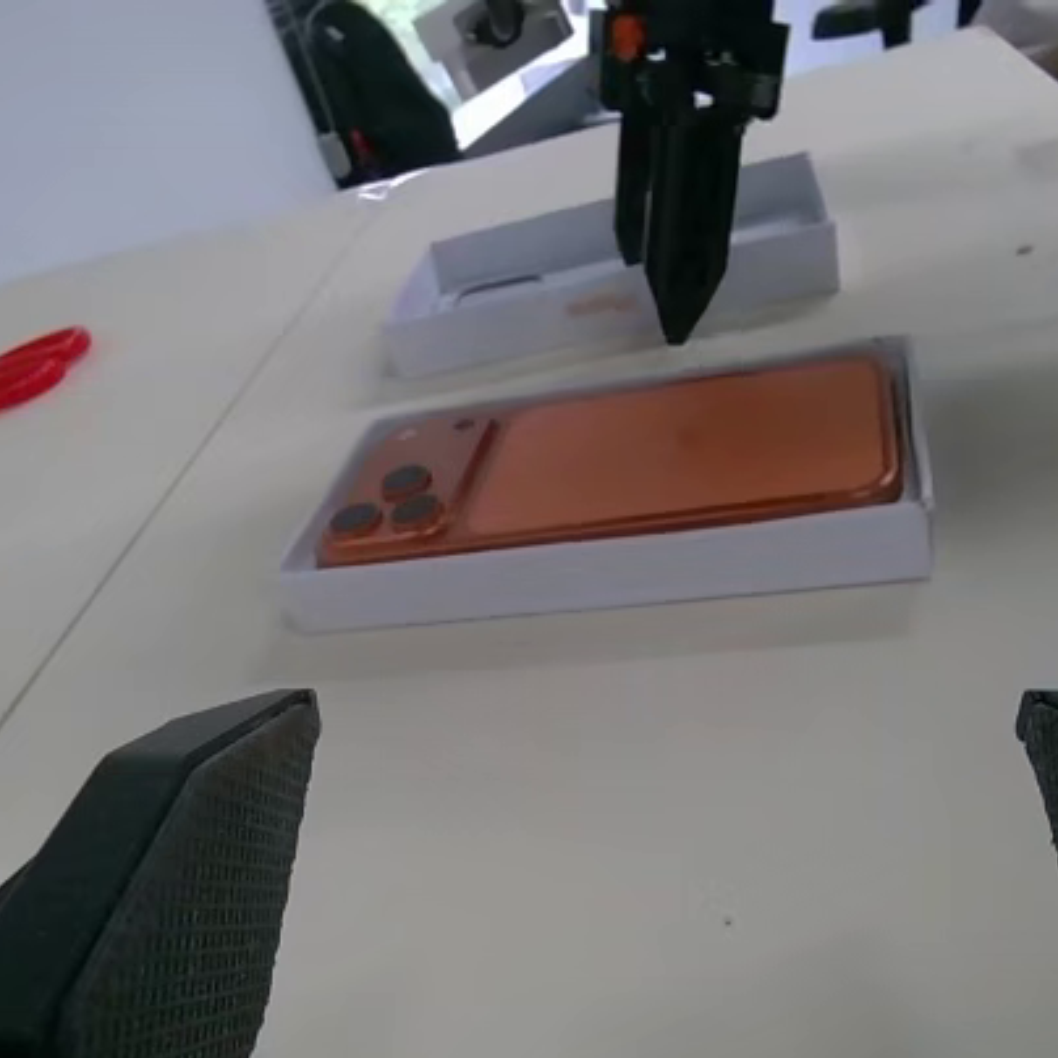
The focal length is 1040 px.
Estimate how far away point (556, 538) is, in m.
0.262
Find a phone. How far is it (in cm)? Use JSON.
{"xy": [797, 438], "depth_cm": 26.6}
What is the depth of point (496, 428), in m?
0.315
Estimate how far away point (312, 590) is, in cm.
28.4
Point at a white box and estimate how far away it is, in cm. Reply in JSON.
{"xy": [449, 312], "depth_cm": 40.6}
